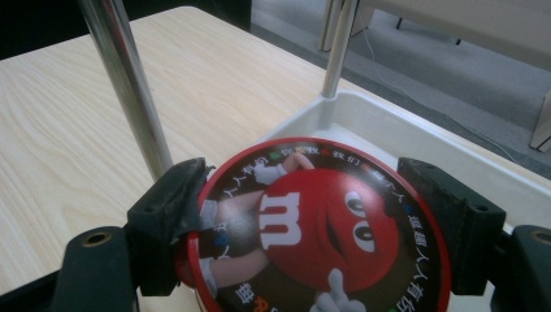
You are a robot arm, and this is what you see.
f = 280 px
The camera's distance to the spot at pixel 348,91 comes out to 25.4 centimetres.
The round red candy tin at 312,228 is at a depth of 7.4 centimetres.
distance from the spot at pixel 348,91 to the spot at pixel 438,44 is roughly 184.1 centimetres
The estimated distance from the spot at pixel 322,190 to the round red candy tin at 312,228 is 1.2 centimetres.
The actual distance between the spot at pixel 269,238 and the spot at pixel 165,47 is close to 42.5 centimetres.
